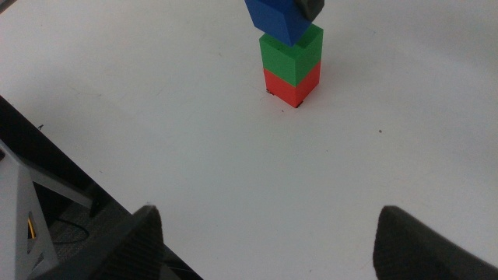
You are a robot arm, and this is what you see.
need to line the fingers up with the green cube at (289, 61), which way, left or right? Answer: Right
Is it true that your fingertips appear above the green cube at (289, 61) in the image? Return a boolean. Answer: False
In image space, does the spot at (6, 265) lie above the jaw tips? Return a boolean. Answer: False
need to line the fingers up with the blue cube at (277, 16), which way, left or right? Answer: Right
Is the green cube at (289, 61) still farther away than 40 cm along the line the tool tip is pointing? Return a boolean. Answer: False
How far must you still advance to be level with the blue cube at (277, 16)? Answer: 9.3 in
